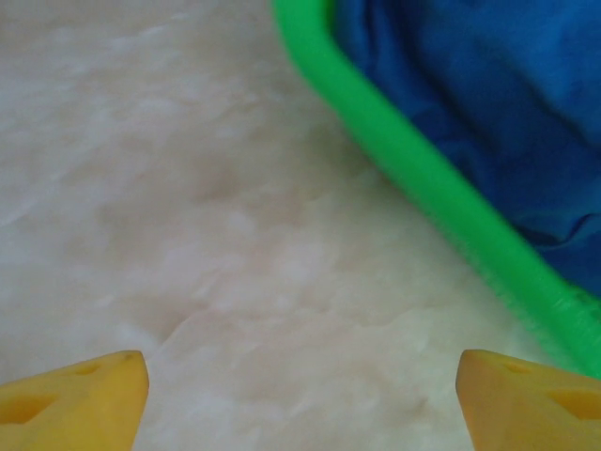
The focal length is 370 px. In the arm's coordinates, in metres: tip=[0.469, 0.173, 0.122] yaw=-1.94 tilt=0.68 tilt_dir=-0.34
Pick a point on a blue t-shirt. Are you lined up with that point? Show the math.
Blue t-shirt: pixel (479, 94)
Spot straight below the gripper: (306, 339)
Error right in the image ~ 0.077 m
Error up in the image ~ 0.106 m
Image right, in the arm's axes = (cos(yaw), sin(yaw)) = (cos(-1.94), sin(-1.94)) = (-0.361, -0.933)
Image up, in the arm's axes = (-sin(yaw), cos(yaw)) = (0.933, -0.361)
Move = error right * image right + error up * image up = 0.077 * (-0.361, -0.933) + 0.106 * (0.933, -0.361) = (0.071, -0.110) m
Target = tip + move = (0.469, 0.173) + (0.071, -0.110) = (0.540, 0.063) m
Length of the move = sqrt(0.071**2 + (-0.110)**2) = 0.131 m
Lined up (within 0.02 m)? 0.131 >= 0.02, so no
